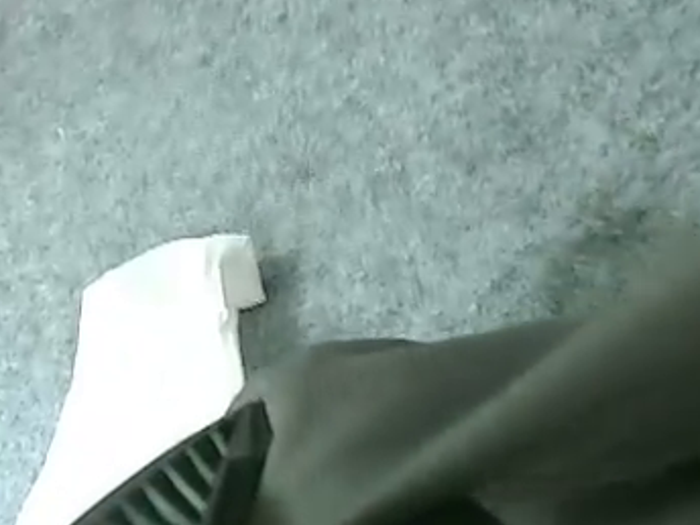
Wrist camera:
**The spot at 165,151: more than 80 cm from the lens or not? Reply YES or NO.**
NO

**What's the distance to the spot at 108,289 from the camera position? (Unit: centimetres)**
I'd say 29.0 cm.

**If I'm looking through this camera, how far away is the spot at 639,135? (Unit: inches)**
The depth is 9.0 in.

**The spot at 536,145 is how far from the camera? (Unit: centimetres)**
Depth: 24.3 cm.

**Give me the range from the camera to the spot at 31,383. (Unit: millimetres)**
I'd say 335 mm.

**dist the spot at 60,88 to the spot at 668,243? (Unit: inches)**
Estimated: 10.0 in.

